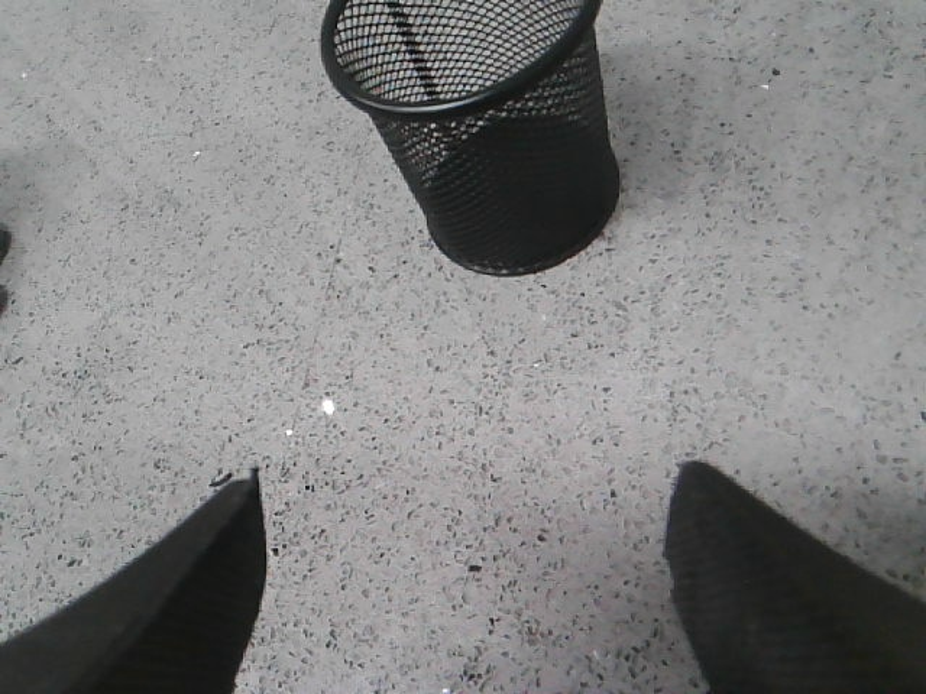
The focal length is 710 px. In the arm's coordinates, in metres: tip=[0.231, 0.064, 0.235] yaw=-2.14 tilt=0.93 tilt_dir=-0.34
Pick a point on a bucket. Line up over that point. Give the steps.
Bucket: at (478, 130)
Going straight down, the gripper lands at: (589, 623)
Error right in the image ≈ -0.005 m
Error up in the image ≈ 0.127 m
Image right, in the arm's axes = (cos(yaw), sin(yaw)) = (cos(-2.14), sin(-2.14)) = (-0.539, -0.842)
Image up, in the arm's axes = (-sin(yaw), cos(yaw)) = (0.842, -0.539)
Move = error right × image right + error up × image up = -0.005 × (-0.539, -0.842) + 0.127 × (0.842, -0.539) = (0.110, -0.064) m
Target = tip + move = (0.231, 0.064) + (0.110, -0.064) = (0.341, 0.000) m
Distance to move = √(0.110² + (-0.064)²) = 0.127 m
Lined up before moving (within 0.02 m)? 0.127 ≥ 0.02, so no
